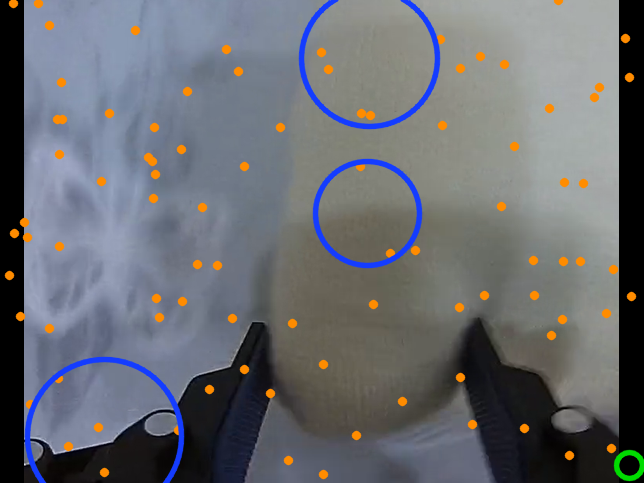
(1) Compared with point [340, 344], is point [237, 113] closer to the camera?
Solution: Nope
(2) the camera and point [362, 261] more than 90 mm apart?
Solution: Yep
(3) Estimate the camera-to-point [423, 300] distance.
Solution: 116 mm
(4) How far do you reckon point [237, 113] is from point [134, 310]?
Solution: 70 mm
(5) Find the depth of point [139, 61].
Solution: 144 mm
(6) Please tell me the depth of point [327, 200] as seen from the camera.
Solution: 121 mm
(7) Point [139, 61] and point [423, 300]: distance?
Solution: 117 mm
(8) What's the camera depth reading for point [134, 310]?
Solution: 133 mm
